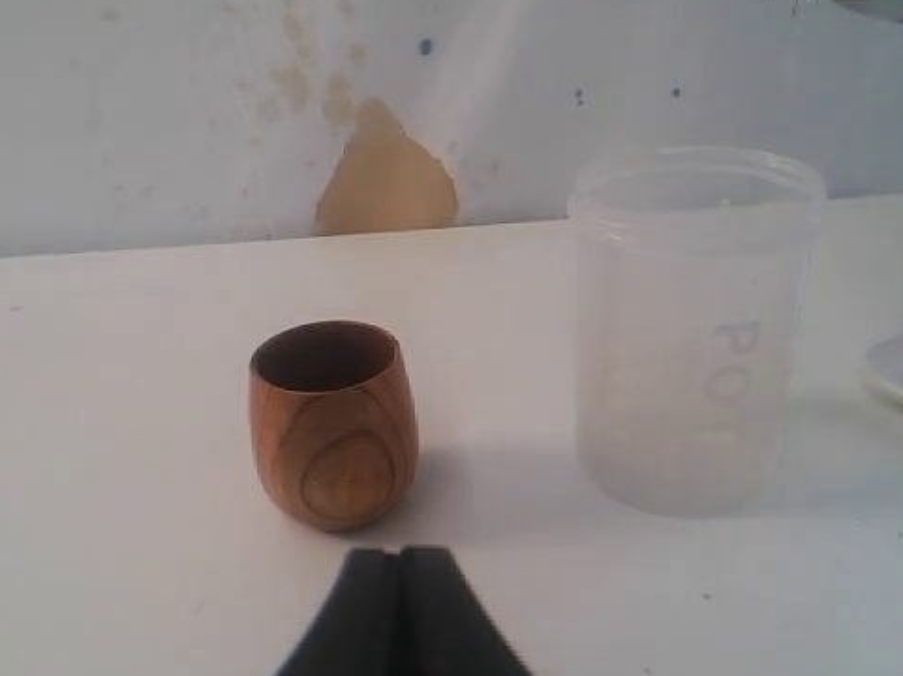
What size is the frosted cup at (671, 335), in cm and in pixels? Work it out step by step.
Real span ≈ 16.1 cm
Edge pixels: (639, 507), (708, 149)
Span in the image = √((708 - 639)² + (507 - 149)²) = 365 px
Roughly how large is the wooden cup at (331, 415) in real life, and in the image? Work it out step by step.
Real span ≈ 9.2 cm
Edge pixels: (316, 323), (350, 528)
Span in the image = √((350 - 316)² + (528 - 323)²) = 208 px
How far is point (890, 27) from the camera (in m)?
0.675
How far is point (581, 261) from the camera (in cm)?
38.5
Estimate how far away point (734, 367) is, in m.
0.369
